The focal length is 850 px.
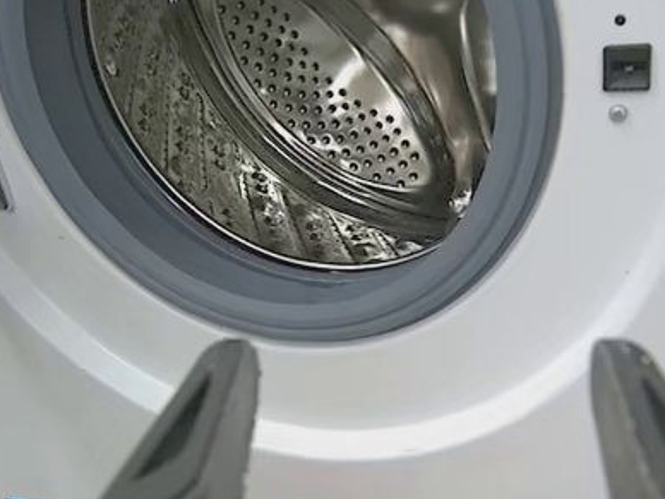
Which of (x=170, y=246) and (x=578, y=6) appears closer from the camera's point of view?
(x=578, y=6)

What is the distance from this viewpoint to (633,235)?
433 millimetres

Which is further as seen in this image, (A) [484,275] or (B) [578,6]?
(A) [484,275]

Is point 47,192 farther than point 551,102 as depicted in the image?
Yes

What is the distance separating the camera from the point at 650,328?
43.3 centimetres

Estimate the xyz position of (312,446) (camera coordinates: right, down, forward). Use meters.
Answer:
(-0.014, 0.132, 0.566)

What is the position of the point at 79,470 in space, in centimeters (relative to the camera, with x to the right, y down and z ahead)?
(-19.4, 16.9, 65.6)

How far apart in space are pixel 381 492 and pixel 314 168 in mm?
386

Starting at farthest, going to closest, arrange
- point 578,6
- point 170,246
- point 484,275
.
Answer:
1. point 170,246
2. point 484,275
3. point 578,6

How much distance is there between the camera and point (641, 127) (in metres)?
0.409

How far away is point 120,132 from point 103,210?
0.239 feet

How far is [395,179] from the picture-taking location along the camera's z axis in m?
0.883

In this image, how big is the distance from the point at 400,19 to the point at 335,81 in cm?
8.9

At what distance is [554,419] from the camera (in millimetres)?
481

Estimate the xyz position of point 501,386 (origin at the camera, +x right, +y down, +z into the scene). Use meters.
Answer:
(0.101, 0.083, 0.503)

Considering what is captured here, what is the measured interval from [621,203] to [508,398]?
0.141 metres

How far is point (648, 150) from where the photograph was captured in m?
0.412

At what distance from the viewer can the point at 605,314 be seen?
454 mm

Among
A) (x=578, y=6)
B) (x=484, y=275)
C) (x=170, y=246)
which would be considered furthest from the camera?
(x=170, y=246)

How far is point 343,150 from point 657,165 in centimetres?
49.5

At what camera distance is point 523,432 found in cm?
49.4

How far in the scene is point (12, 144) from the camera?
566 mm

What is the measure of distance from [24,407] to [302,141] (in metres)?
0.376
